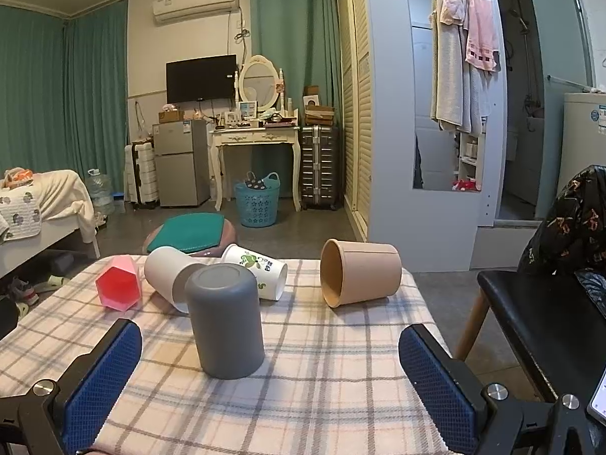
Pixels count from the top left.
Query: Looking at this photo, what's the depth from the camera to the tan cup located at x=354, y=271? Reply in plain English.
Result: The depth of the tan cup located at x=354, y=271 is 36.4 centimetres.
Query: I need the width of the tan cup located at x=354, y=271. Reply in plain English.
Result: The width across the tan cup located at x=354, y=271 works out to 7.4 centimetres.
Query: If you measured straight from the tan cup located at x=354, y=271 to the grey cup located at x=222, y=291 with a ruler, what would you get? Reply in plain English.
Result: Taking depth into account, the tan cup located at x=354, y=271 and the grey cup located at x=222, y=291 are 17.4 centimetres apart.
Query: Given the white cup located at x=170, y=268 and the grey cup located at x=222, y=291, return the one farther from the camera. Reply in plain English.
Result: Between the white cup located at x=170, y=268 and the grey cup located at x=222, y=291, the object deeper in the scene is the white cup.
